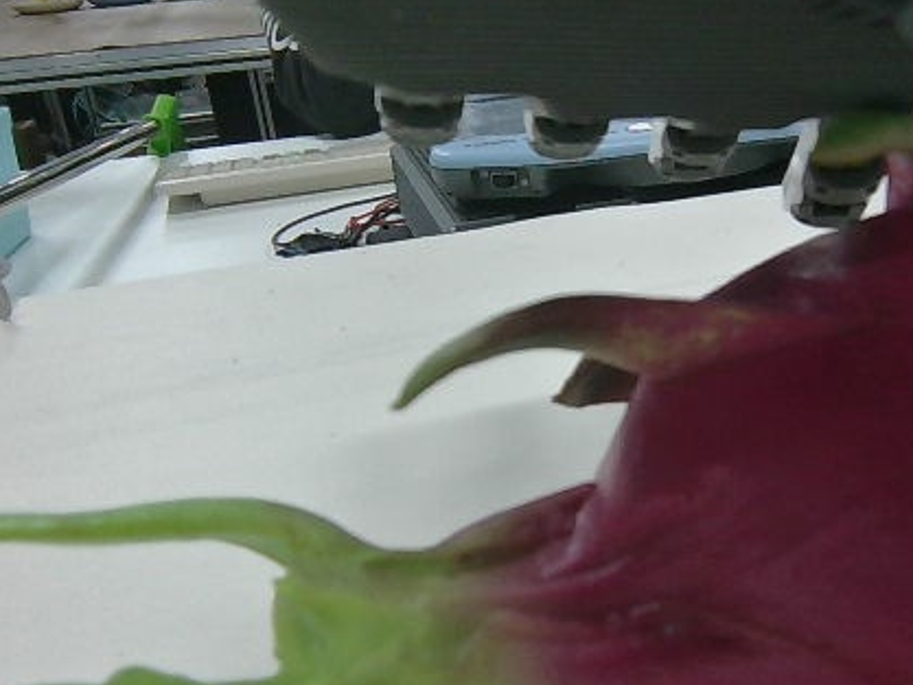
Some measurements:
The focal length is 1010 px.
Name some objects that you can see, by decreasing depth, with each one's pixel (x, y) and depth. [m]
- green clamp: [169, 138]; 1.104 m
- white keyboard: [206, 176]; 0.885 m

